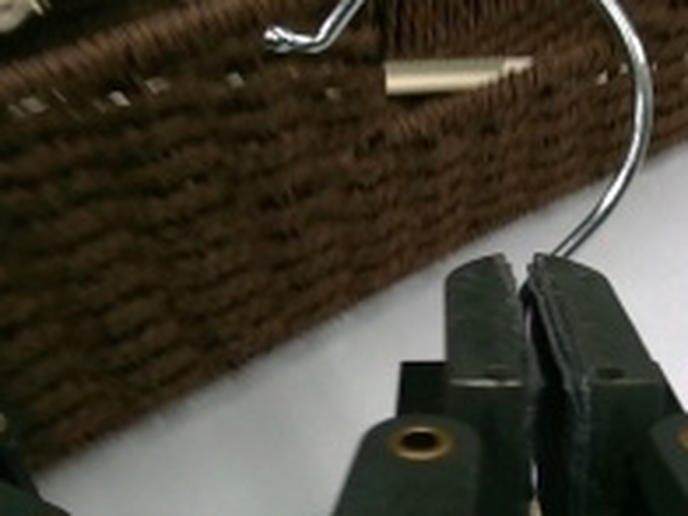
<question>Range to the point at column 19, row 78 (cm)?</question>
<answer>approximately 16.8 cm</answer>
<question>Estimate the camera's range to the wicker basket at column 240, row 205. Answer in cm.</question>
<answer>approximately 21.3 cm</answer>
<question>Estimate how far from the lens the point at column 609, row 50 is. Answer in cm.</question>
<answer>approximately 23.8 cm</answer>
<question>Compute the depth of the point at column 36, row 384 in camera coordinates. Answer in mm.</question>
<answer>approximately 219 mm</answer>
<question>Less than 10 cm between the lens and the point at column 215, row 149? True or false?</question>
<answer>false</answer>
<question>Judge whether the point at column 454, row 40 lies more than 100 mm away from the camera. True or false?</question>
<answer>true</answer>
